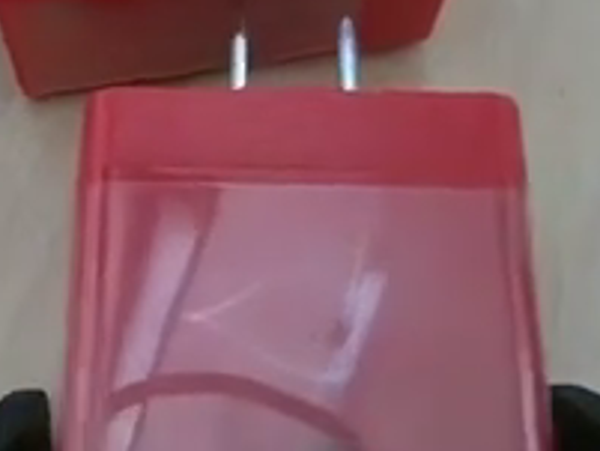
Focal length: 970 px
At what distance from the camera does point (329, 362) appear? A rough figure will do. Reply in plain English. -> Its depth is about 4 in.
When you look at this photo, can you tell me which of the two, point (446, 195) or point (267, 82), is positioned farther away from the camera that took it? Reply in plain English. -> Point (267, 82) is further.
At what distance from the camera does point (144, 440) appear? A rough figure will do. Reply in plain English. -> About 3 in from the camera.
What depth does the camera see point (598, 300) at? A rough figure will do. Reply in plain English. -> Somewhere near 5 in.
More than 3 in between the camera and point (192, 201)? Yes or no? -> yes
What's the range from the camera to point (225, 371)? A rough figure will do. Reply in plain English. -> The camera is 3 in from point (225, 371).
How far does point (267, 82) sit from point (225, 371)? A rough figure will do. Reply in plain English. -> ~2 in
